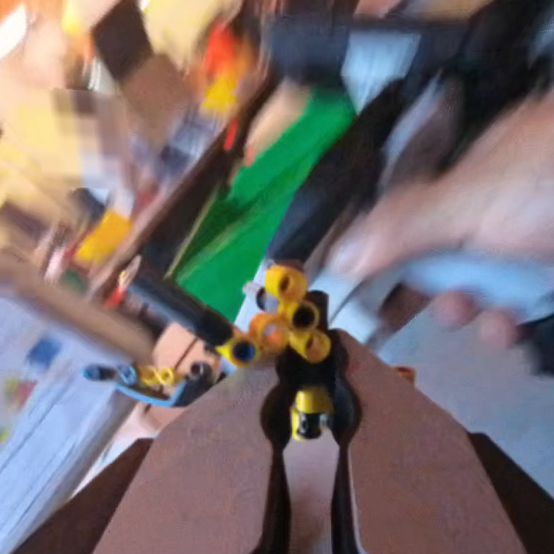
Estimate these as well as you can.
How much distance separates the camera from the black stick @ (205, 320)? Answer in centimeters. approximately 11.3 centimeters
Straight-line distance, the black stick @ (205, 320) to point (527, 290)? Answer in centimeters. approximately 12.9 centimeters
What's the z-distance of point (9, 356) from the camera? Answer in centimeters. approximately 50.3 centimeters
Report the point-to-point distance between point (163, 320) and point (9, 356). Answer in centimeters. approximately 100.6 centimeters
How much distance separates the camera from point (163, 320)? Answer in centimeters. approximately 150.4 centimeters
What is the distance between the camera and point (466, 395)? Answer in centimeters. approximately 25.5 centimeters
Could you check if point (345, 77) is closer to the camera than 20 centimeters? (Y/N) N
